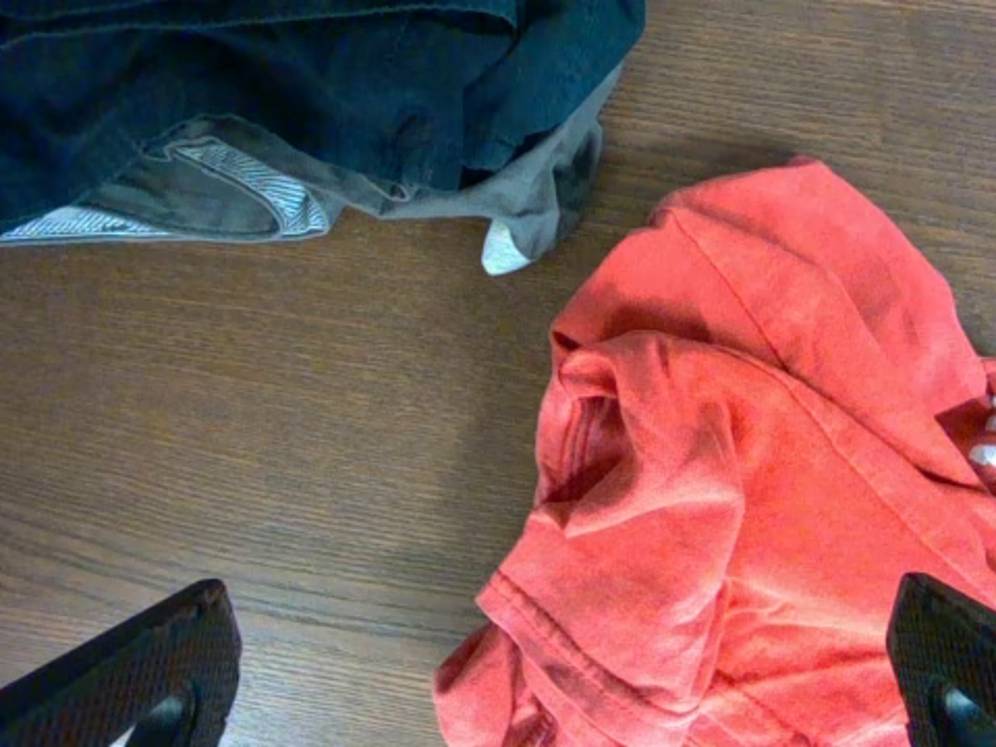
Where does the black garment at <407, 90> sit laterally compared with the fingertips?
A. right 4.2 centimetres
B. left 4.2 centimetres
B.
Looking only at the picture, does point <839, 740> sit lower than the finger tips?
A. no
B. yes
B.
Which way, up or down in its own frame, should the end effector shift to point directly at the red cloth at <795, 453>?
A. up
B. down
B.
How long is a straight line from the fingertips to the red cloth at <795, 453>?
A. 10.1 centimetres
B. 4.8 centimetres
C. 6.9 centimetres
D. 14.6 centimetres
D.
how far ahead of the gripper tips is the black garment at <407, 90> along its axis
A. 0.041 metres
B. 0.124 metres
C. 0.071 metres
B.
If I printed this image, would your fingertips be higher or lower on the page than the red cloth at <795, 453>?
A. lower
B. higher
A.
